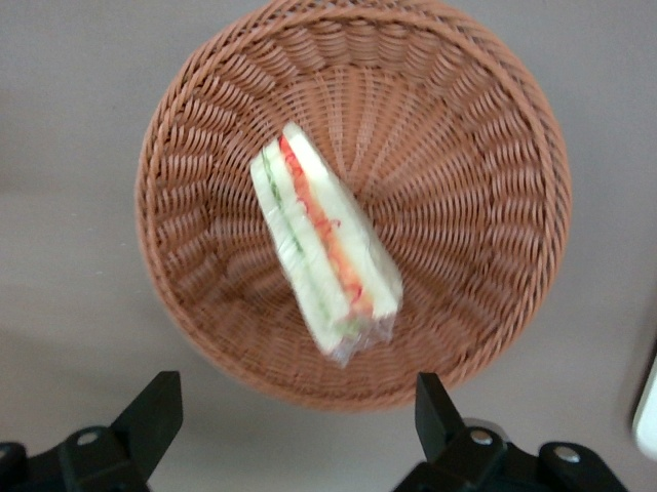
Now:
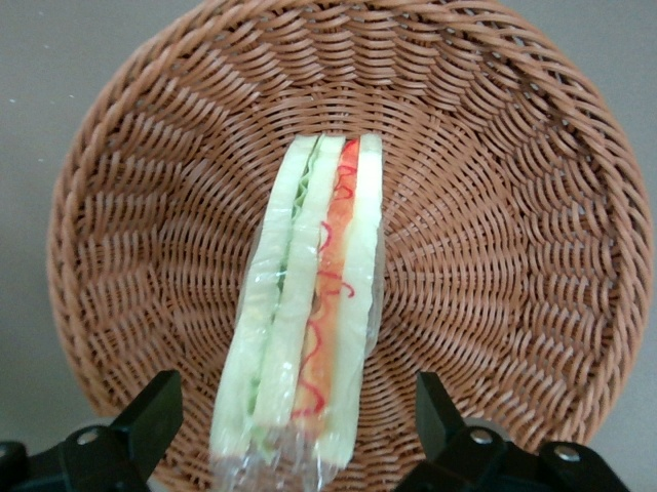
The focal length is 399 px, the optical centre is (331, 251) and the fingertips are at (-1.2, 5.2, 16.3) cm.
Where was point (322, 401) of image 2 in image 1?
[359, 287]
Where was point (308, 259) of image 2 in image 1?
[305, 224]
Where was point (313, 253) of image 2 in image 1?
[305, 218]
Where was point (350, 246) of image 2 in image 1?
[320, 198]
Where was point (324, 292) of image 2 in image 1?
[324, 234]
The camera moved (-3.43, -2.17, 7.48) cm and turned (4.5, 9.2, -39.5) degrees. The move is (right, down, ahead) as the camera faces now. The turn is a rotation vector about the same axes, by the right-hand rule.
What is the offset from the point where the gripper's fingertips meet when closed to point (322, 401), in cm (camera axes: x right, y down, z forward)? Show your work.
Match in image 1: (359, 287)
Lens distortion: small
Without the rotation = (359, 287) rotated by (-4.5, -9.2, 39.5) degrees = (259, 305)
Disparity in y = 305 - 401 = -96 px
Pixels from centre = 305 - 251 = 54 px
Depth = (focal length * move down - pixels from centre * move ahead) / disparity = (399 * (-2.17) - 54 * 7.48) / (-96) = (-865.83 - 403.92) / (-96) = -1269.75 / (-96) = 13.2 cm
Right of the camera = (x - centre x) * depth / focal length = (322 - 331) * 13.2 / 399 = -0.3 cm
Down from the camera = (y - centre y) * depth / focal length = (401 - 251) * 13.2 / 399 = 5.0 cm
From the fingertips = (right, down, depth) - fingertips = (-0.3, 5.0, 13.2) - (-1.2, 5.2, 16.3) = (0.9, -0.2, -3.1) cm
Would closing now pinch that exact spot? maybe
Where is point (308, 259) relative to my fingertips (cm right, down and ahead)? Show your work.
Match in image 1: (305, 224)
Lens distortion: small
Without the rotation = (305, 224) rotated by (-4.5, -9.2, 39.5) degrees = (258, 221)
Disparity in x = 258 - 308 = -50 px
Pixels from centre = 258 - 331 = -73 px
Depth = (focal length * move right - pixels from centre * move ahead) / disparity = (399 * (-3.43) - (-73) * 7.48) / (-50) = (-1368.57 - (-546.04)) / (-50) = -822.53 / (-50) = 16.5 cm
Right of the camera = (x - centre x) * depth / focal length = (308 - 331) * 16.5 / 399 = -1.0 cm
Down from the camera = (y - centre y) * depth / focal length = (259 - 251) * 16.5 / 399 = 0.3 cm
From the fingertips = (right, down, depth) - fingertips = (-1.0, 0.3, 16.5) - (-1.2, 5.2, 16.3) = (0.2, -4.9, 0.2) cm
Would closing now pinch that exact spot? no
